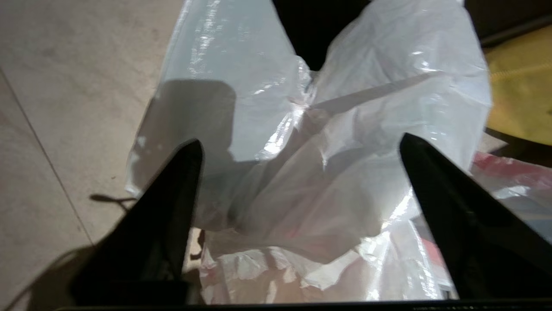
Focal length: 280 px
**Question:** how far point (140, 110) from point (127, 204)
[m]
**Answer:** 0.169 metres

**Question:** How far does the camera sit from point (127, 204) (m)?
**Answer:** 0.500 metres

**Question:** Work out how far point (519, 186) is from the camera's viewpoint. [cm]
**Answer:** 24.9 centimetres

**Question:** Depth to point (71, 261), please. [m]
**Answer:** 0.488 metres

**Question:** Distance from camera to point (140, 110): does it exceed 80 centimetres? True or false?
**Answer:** false

